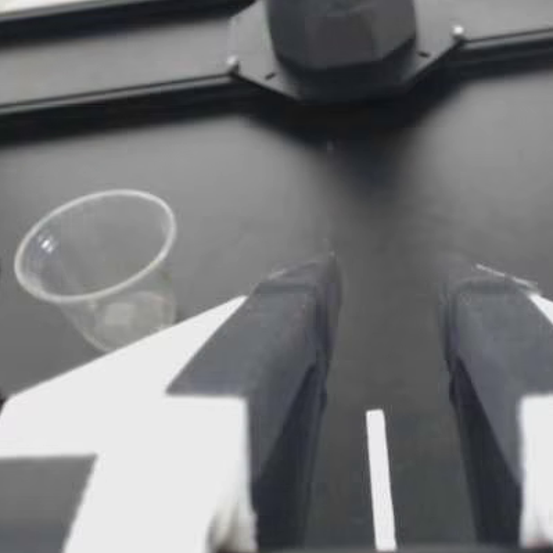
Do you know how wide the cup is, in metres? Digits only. 0.087
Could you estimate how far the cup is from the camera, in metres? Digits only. 0.574
